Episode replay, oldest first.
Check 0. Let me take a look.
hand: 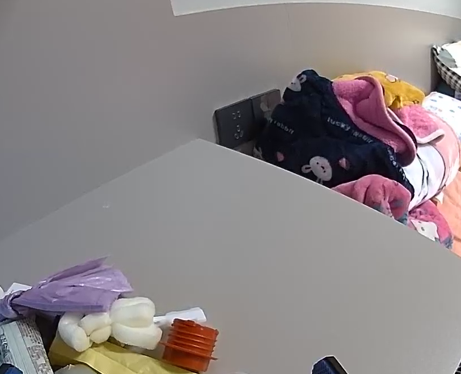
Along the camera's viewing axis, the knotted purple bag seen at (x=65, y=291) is 0.25 metres out.
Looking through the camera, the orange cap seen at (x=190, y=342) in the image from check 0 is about 0.22 metres away.
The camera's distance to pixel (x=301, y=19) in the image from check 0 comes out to 0.69 metres.
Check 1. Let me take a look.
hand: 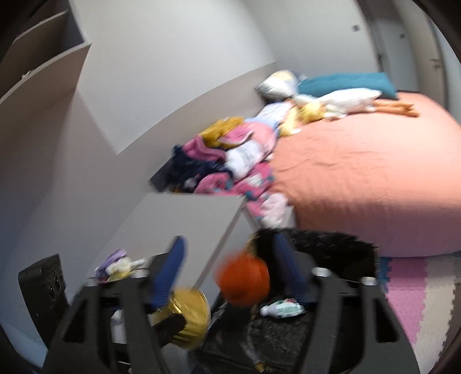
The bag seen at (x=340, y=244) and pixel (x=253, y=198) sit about 0.42 metres from each other.
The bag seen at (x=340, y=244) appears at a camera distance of 0.33 metres.
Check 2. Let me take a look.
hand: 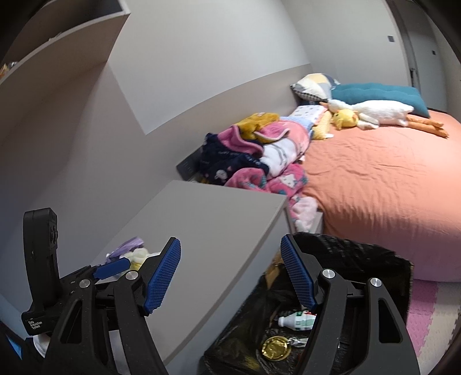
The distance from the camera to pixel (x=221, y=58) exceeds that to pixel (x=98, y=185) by 0.30 metres.
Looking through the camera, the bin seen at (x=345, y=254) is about 0.32 metres away.
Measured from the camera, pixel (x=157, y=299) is 0.07 metres away.
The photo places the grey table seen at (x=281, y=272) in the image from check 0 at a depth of 0.32 metres.
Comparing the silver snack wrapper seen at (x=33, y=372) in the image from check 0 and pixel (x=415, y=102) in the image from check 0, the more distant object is pixel (x=415, y=102) in the image from check 0.
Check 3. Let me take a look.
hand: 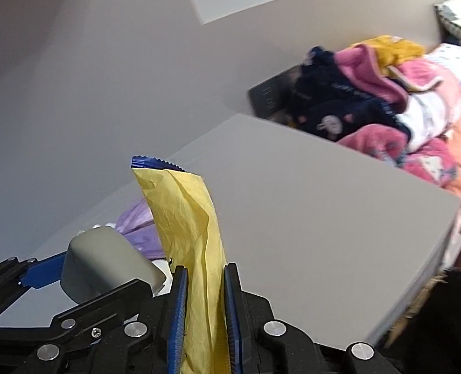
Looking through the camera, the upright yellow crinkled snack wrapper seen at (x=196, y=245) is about 0.12 metres away.
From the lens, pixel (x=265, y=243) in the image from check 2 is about 0.33 metres away.
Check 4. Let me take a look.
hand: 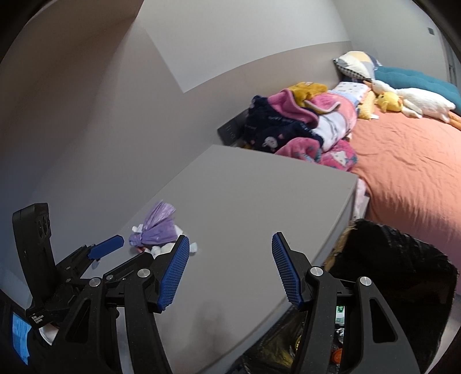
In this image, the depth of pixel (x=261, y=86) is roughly 0.67 metres.
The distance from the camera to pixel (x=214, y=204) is 0.39 metres.
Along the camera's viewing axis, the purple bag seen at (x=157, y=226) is 0.35 metres out.
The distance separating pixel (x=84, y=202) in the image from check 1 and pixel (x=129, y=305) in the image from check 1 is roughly 0.66 metres.
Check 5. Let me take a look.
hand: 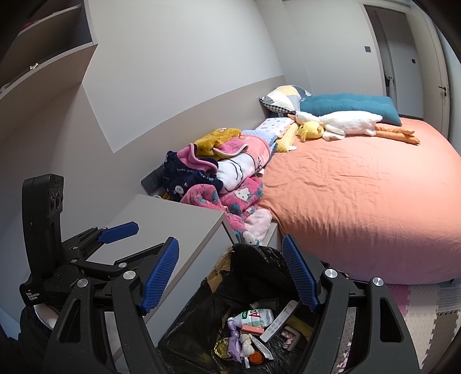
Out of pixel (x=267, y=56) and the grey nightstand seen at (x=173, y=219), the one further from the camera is pixel (x=267, y=56).
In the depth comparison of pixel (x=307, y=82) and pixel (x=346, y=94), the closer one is pixel (x=346, y=94).
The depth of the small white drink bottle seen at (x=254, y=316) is 0.42 metres.
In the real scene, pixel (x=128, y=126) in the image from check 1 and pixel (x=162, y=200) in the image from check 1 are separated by 0.36 metres, point to point.
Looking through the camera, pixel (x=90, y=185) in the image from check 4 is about 0.40 metres away.
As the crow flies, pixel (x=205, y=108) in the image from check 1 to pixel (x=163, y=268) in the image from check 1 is 1.06 metres.
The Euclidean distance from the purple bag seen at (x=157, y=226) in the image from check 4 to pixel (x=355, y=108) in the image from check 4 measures 1.03 metres.
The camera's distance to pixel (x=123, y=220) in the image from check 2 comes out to 0.56 metres.
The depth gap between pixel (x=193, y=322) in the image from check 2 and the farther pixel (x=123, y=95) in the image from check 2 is 0.25 metres.
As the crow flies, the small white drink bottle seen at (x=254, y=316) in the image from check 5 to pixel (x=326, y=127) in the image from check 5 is 1.34 metres.
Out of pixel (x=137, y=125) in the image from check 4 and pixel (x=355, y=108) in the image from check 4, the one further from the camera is pixel (x=355, y=108) in the image from check 4.
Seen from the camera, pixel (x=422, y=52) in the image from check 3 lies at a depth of 0.67 metres.
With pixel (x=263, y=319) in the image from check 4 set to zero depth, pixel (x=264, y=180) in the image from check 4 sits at 0.19 metres.
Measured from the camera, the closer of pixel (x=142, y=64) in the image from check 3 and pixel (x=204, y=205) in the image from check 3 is pixel (x=204, y=205) in the image from check 3.
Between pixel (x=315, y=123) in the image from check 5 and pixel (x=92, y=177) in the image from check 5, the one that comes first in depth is pixel (x=92, y=177) in the image from check 5.
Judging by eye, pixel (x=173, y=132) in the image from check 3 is 0.58 metres from the camera.
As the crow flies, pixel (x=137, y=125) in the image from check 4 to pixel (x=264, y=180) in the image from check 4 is 0.40 metres.
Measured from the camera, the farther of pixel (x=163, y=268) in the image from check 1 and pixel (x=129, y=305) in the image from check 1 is pixel (x=163, y=268) in the image from check 1.
